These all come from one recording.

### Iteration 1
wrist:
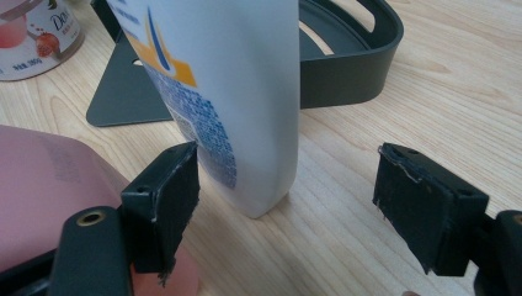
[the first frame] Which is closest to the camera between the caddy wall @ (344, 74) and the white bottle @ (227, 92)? white bottle
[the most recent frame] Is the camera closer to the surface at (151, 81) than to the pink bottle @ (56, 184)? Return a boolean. False

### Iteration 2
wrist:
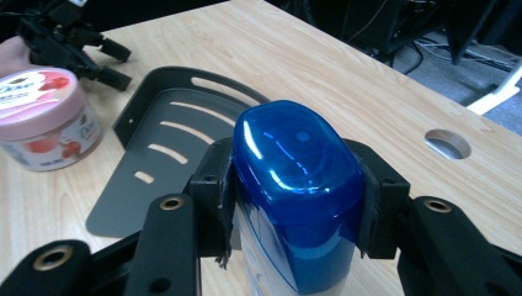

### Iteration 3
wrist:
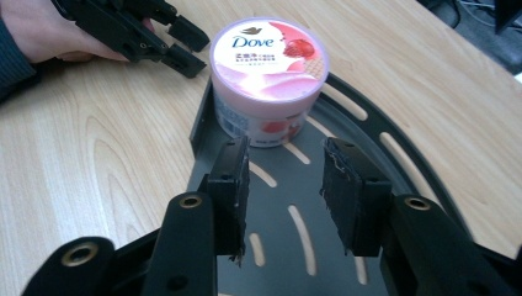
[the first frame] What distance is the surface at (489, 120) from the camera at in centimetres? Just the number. 16.5
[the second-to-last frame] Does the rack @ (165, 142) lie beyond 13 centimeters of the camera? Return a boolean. True
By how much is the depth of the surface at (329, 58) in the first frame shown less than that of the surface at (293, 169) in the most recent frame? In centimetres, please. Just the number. 9.7
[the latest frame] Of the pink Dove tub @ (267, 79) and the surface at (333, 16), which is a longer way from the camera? surface at (333, 16)
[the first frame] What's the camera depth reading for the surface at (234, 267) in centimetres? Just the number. 13.4
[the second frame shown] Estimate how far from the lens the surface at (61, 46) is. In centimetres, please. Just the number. 32.7
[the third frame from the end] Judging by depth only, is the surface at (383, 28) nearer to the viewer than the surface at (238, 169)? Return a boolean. False
